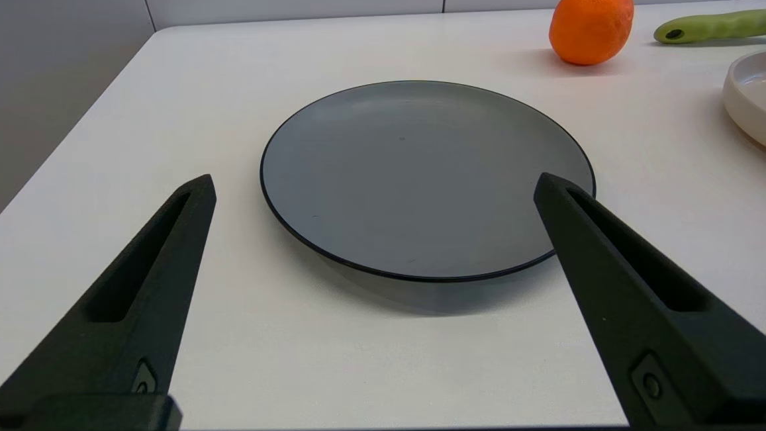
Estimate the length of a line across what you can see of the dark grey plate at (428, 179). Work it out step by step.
Real size ~ 21.5 cm
Opposite edges: (261, 181), (594, 181)
Apparent size = 594 - 261 = 333 px
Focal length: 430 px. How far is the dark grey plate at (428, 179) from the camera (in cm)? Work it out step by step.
Depth = focal length * real size / apparent size = 430 * 21.5 / 333 = 27.8 cm
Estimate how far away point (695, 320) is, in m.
0.07
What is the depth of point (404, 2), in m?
0.58
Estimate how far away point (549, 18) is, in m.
0.56
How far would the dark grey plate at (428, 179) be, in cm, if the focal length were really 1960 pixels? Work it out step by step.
Depth = focal length * real size / apparent size = 1960 * 21.5 / 333 = 126.5 cm
